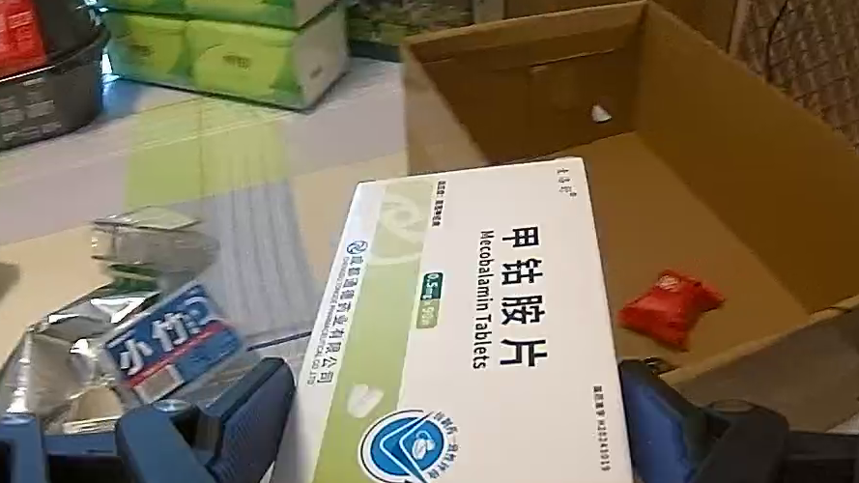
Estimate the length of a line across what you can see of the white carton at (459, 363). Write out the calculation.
Real size ≈ 6.6 cm
Opposite edges: (303, 369), (615, 359)
Size in pixels = sqrt((615 - 303)^2 + (369 - 359)^2) = 312 px
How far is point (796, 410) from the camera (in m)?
0.33
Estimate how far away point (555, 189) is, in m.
0.20
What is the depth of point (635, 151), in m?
0.62
